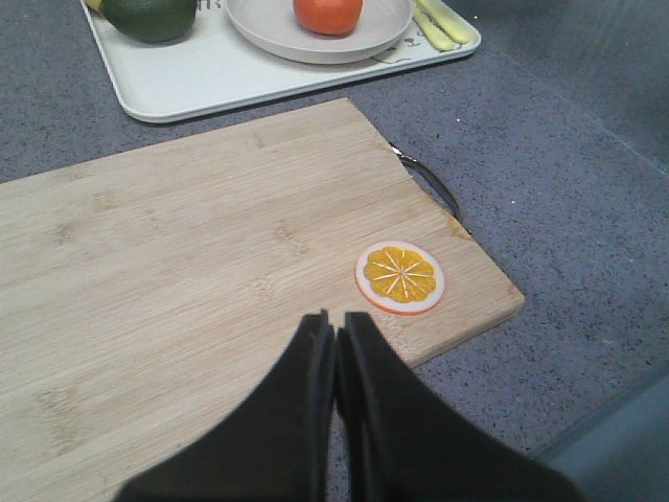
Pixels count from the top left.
What's the camera's distance to the spot at column 377, row 127? Reply in plain English.
Roughly 0.459 m.

How much larger is the depth of the spot at column 239, row 22 than that of the spot at column 366, row 198? Reply in plain English.
It's 0.147 m farther away.

How far does the camera sit from the spot at column 262, row 383? Reply in plain English.
About 0.087 m.

Distance of the spot at column 100, row 306 relative to the spot at column 366, row 198? Reply in plain English.
About 0.190 m.

Which one is deeper in the image, the spot at column 494, row 132 or the spot at column 100, row 306? Reply in plain English.
The spot at column 494, row 132.

From the camera, how far is the spot at column 181, row 371? Reply in plain English.
I'd estimate 0.281 m.

If you stretched a string from the spot at column 377, row 127 straight to the spot at column 181, row 371, how long would it be? Reply in plain English.
I'd say 0.274 m.

